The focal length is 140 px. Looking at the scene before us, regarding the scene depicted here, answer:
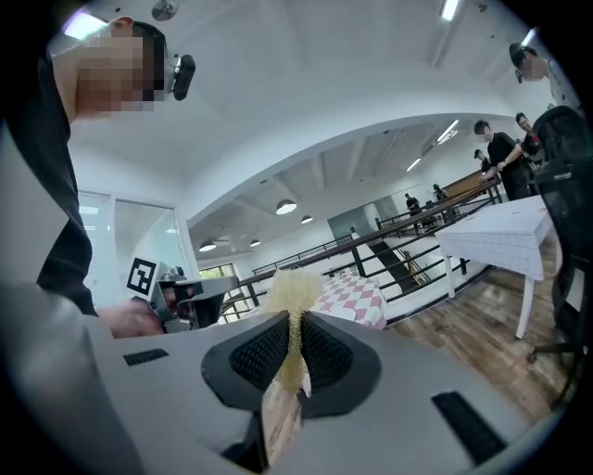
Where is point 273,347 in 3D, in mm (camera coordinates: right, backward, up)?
(-15, -83, -74)

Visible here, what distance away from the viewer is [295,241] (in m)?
7.01

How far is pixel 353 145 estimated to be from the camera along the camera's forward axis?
133.26 inches

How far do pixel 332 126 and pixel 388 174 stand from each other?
5.89 metres

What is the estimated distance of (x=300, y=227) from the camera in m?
6.89

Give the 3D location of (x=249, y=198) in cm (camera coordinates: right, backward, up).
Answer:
(-159.8, -455.6, 150.5)

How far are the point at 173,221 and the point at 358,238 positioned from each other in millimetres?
2467

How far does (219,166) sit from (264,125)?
2.862ft

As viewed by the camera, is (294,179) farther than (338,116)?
Yes

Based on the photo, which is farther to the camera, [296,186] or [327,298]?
[296,186]

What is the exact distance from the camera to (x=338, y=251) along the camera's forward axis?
1409mm

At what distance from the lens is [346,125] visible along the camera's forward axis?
1.29m

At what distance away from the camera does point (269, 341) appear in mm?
77

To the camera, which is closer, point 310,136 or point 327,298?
point 327,298

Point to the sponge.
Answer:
(295, 298)

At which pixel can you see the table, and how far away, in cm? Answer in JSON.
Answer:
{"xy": [358, 298], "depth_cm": 67.0}

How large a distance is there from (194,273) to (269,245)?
5666 millimetres

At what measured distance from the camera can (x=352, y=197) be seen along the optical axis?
597.3 centimetres

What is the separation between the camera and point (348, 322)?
0.270 ft
